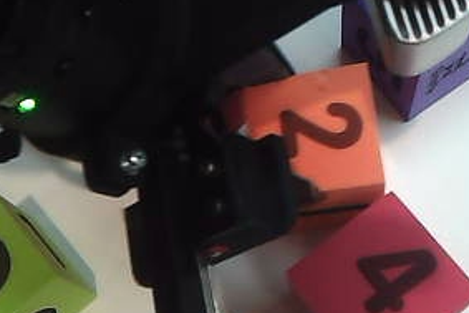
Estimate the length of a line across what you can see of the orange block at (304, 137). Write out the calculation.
True span ~ 6.5 cm
Edge pixels: (293, 77), (322, 223)
Apparent span = sqrt((322 - 293)**2 + (223 - 77)**2) = 149 px
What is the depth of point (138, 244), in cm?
20.9
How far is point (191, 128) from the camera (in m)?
0.210
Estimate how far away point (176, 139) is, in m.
0.210
